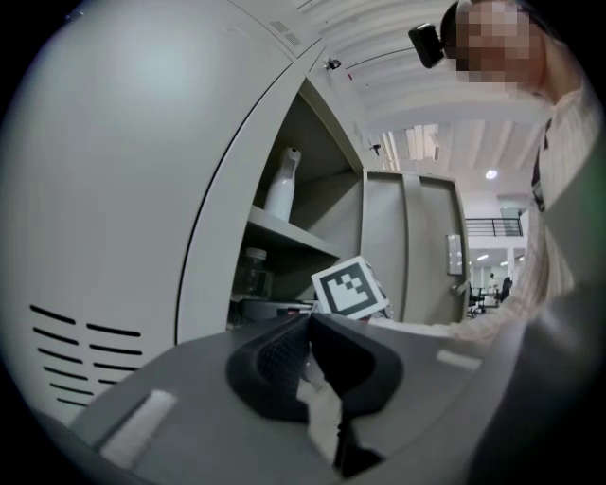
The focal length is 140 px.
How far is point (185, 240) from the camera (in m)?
0.061
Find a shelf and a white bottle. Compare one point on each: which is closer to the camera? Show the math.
Shelf: pixel (294, 234), depth ≈ 20.8 cm
White bottle: pixel (282, 184), depth ≈ 26.6 cm
Depths: 20.8 < 26.6
Closer: shelf
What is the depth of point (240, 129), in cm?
8.1
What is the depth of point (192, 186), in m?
0.063
